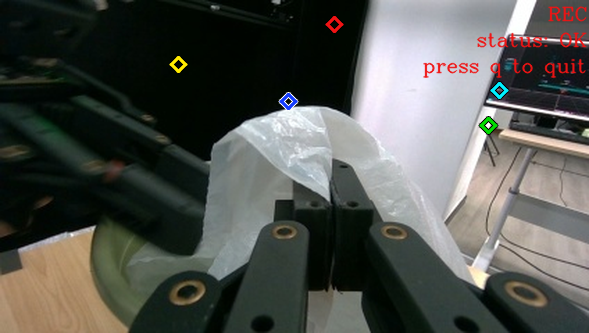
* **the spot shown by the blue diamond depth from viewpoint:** 1.63 m.
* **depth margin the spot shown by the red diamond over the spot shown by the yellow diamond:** 0.33 m.
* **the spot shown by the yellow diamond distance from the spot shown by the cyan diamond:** 1.54 m.
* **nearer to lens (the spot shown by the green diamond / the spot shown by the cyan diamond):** The spot shown by the cyan diamond.
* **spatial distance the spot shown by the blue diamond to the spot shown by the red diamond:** 0.44 m.
